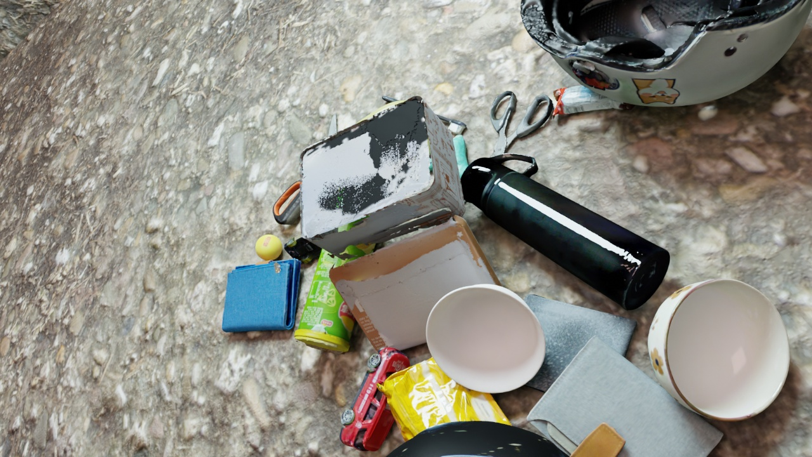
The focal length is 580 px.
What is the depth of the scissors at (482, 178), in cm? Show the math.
Edges: (515, 95), (469, 202)
Actual size parallel to the image plane ~ 15.2 cm
Size in the image = sqrt((515 - 469)**2 + (202 - 95)**2) = 116 px
Distance = focal length * actual size / size in the image = 580 * 15.2 / 116 = 76.0 cm
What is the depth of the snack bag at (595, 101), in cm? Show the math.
Edges: (552, 112), (631, 105)
Actual size parallel to the image plane ~ 9.4 cm
Size in the image = sqrt((631 - 552)**2 + (112 - 105)**2) = 79 px
Distance = focal length * actual size / size in the image = 580 * 9.4 / 79 = 69.0 cm
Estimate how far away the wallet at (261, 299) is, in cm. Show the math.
Edges: (225, 296), (298, 295)
Actual size parallel to the image plane ~ 10.8 cm
Size in the image = sqrt((298 - 225)**2 + (296 - 295)**2) = 73 px
Distance = focal length * actual size / size in the image = 580 * 10.8 / 73 = 85.8 cm
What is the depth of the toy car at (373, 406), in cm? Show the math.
Edges: (400, 351), (353, 447)
Actual size parallel to the image plane ~ 12.2 cm
Size in the image = sqrt((400 - 353)**2 + (447 - 351)**2) = 107 px
Distance = focal length * actual size / size in the image = 580 * 12.2 / 107 = 66.1 cm
